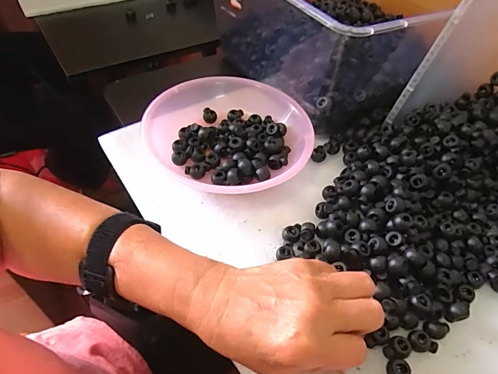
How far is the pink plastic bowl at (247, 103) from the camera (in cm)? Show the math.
Opposite edges: (141, 135), (314, 135)
Actual span ~ 20.5 cm
Apparent span = 314 - 141 = 173 px
Focal length ~ 360 px
Depth = focal length * actual span / apparent span = 360 * 20.5 / 173 = 42.7 cm
